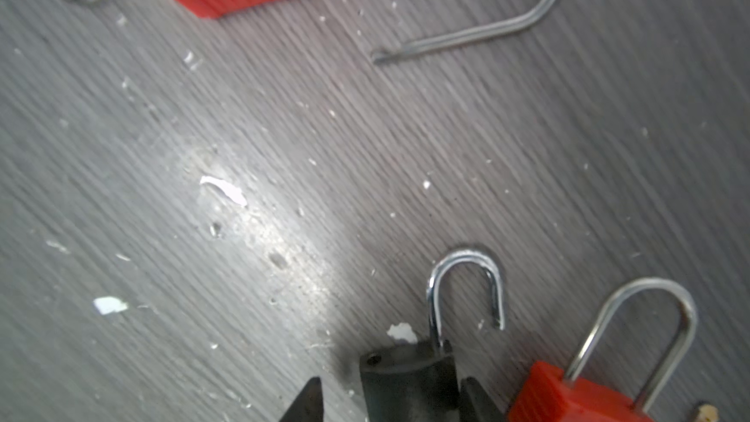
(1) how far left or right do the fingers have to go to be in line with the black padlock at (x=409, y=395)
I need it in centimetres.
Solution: 0.6 cm to the right
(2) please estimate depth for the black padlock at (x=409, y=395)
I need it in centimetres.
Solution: 9.3 cm
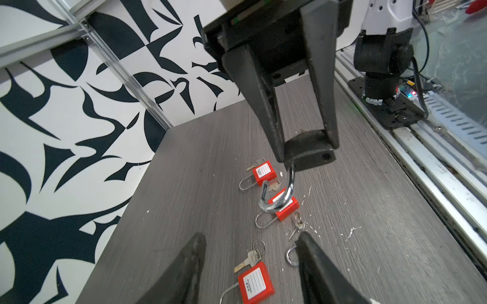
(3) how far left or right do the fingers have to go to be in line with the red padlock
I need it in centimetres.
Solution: 1.0 cm to the right
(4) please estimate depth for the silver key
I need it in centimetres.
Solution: 29.7 cm
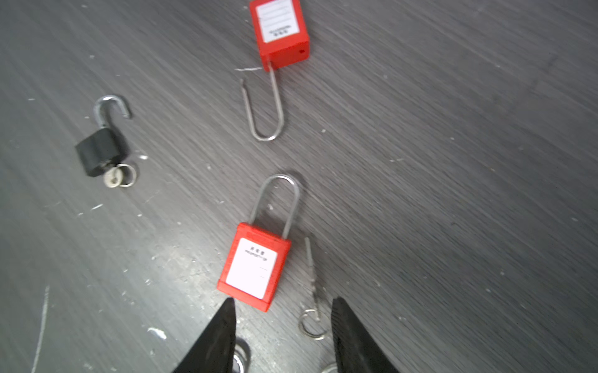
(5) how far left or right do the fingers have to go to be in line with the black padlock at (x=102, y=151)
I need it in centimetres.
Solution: 15.3 cm to the left
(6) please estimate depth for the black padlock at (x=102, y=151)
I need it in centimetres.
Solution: 17.7 cm
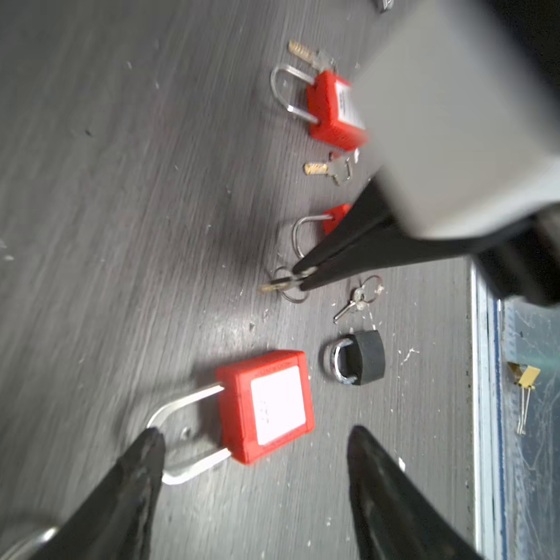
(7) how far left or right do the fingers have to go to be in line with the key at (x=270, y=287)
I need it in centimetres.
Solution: 1.2 cm to the right
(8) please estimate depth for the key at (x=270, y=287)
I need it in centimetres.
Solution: 17.8 cm
